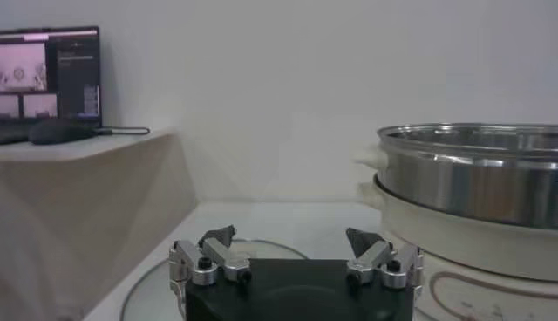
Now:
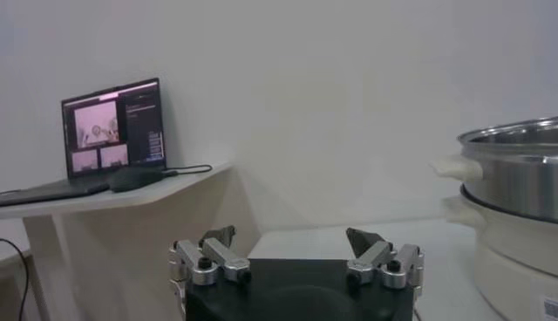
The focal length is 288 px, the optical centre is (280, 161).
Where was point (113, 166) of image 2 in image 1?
[39, 116]
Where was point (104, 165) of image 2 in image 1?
[27, 114]
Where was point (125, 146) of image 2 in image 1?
[54, 96]
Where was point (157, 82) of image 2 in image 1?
[97, 31]
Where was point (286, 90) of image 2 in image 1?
[236, 62]
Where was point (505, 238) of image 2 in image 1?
[398, 220]
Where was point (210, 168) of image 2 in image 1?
[148, 132]
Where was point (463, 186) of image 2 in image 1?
[376, 174]
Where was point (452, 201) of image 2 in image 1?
[365, 186]
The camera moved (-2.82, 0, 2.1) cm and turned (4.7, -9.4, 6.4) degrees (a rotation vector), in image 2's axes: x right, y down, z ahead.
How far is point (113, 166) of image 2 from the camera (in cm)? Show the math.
Same point in image 1: (39, 116)
Lens distortion: small
Without the rotation = (39, 116) rotated by (-4.7, 9.4, -6.4) degrees = (109, 165)
Parallax in x = 109 − 113 = -4 px, too small to triangulate
Estimated depth ≈ 82.5 cm
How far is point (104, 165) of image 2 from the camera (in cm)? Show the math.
Same point in image 1: (27, 114)
Lens distortion: small
Without the rotation = (27, 114) rotated by (-4.7, 9.4, -6.4) degrees = (100, 165)
Parallax in x = 100 − 104 = -4 px, too small to triangulate
Estimated depth ≈ 83.4 cm
